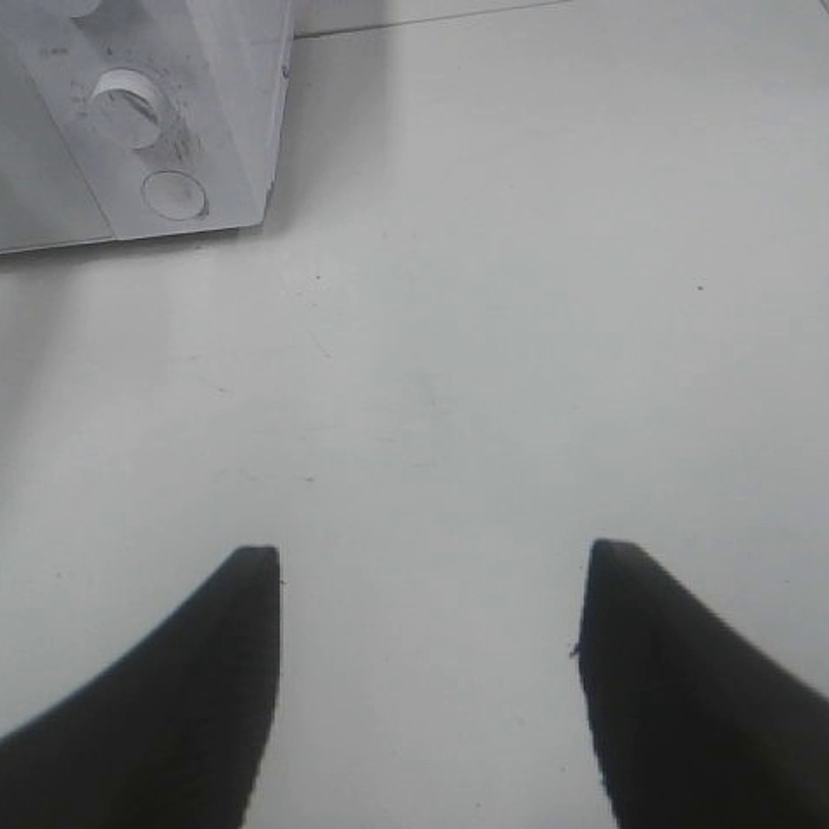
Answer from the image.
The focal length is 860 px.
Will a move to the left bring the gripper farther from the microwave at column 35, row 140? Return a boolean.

false

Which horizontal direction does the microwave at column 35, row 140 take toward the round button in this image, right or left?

right

